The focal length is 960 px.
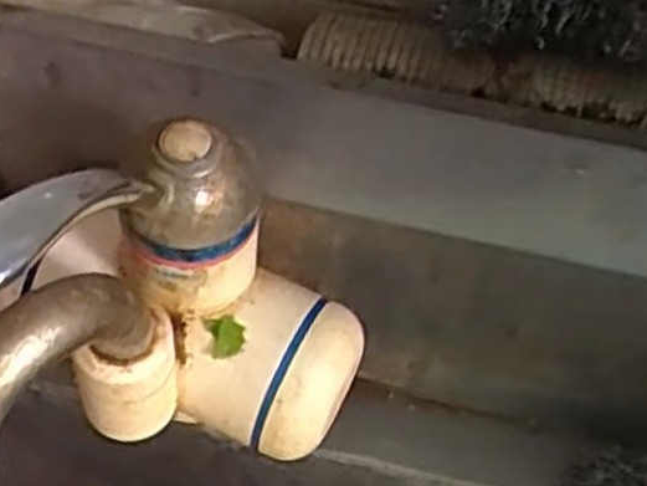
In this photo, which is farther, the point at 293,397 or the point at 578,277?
the point at 578,277

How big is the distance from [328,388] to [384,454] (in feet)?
0.31

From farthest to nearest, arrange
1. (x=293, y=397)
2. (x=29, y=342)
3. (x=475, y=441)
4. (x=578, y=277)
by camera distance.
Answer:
(x=475, y=441), (x=578, y=277), (x=293, y=397), (x=29, y=342)

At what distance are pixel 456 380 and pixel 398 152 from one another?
0.12m

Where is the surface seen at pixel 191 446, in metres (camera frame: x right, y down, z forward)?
(-0.063, 0.097, 0.453)

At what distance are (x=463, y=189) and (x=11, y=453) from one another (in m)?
0.28

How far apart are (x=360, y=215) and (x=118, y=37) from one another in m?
0.12

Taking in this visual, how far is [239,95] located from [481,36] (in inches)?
3.99

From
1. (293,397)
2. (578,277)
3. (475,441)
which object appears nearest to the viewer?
(293,397)

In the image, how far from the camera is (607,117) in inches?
15.56

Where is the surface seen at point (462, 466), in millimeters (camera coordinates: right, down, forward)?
(63, 102, 433)

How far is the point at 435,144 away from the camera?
375 millimetres

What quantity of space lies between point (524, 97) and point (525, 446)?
0.16 m

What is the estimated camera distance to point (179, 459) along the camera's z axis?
1.526 ft

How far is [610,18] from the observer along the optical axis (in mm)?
387

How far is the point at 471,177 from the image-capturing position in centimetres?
37.9

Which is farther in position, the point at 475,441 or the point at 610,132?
the point at 475,441

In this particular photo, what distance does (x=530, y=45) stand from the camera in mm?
402

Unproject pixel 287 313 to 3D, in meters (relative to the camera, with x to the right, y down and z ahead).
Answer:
(-0.013, 0.026, 0.353)

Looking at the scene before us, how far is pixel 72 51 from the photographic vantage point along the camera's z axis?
1.259 feet

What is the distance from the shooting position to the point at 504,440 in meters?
0.45

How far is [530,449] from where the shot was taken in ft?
1.46

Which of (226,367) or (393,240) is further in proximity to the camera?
(393,240)
